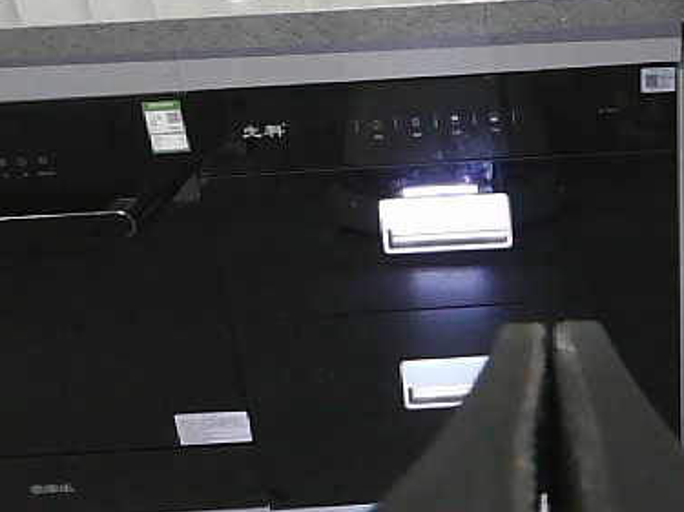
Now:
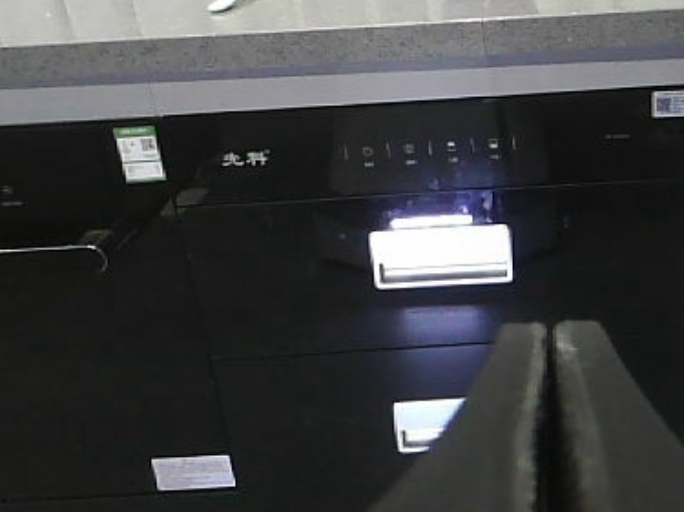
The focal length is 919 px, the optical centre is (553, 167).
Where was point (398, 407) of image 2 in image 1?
[405, 365]
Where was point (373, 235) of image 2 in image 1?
[382, 204]
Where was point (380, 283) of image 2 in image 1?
[388, 248]
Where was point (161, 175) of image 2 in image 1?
[185, 147]
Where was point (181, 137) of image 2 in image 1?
[204, 111]
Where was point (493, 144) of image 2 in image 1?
[493, 118]
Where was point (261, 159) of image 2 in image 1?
[278, 131]
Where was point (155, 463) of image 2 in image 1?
[178, 419]
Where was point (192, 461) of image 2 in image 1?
[212, 417]
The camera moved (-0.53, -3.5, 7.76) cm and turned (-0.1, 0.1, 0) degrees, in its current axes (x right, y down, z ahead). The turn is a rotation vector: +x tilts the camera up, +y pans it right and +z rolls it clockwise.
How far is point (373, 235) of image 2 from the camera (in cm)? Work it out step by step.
In image 1: (382, 204)
Lens distortion: small
With the camera's turn undone = (382, 204) rotated by (0.1, -0.1, 0) degrees = (380, 202)
Parallax in y = 202 - 235 = -33 px
Pixels from centre = 202 - 167 = 35 px
Depth = (focal length * move down - pixels from centre * move ahead) / parallax = (919 * (-3.5) - 35 * 7.76) / (-33) = (-3216.5 - 271.6) / (-33) = -3488.1 / (-33) = 105.7 cm
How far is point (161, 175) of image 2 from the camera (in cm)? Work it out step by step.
In image 1: (185, 147)
Lens distortion: small
With the camera's turn undone = (185, 147) rotated by (0.1, -0.1, 0) degrees = (183, 145)
Parallax in y = 145 - 175 = -30 px
Pixels from centre = 145 - 167 = -22 px
Depth = (focal length * move down - pixels from centre * move ahead) / parallax = (919 * (-3.5) - (-22) * 7.76) / (-30) = (-3216.5 - (-170.72)) / (-30) = -3045.78 / (-30) = 101.5 cm
